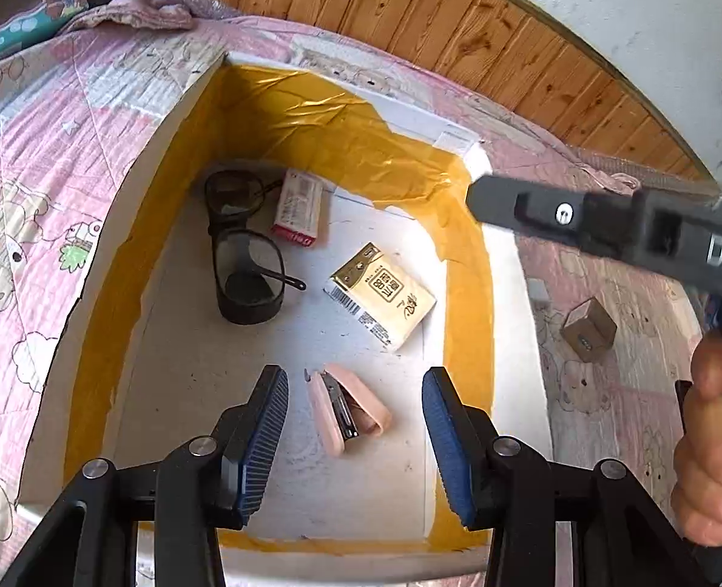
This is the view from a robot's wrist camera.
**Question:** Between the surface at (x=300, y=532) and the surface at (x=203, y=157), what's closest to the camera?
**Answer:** The surface at (x=300, y=532).

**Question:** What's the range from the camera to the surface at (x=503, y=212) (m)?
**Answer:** 0.121 meters.

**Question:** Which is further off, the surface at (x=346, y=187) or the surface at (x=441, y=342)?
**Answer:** The surface at (x=346, y=187).

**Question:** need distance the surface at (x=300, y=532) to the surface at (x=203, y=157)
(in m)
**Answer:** 0.296 meters.

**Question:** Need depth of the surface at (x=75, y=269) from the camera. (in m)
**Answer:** 0.225 meters.

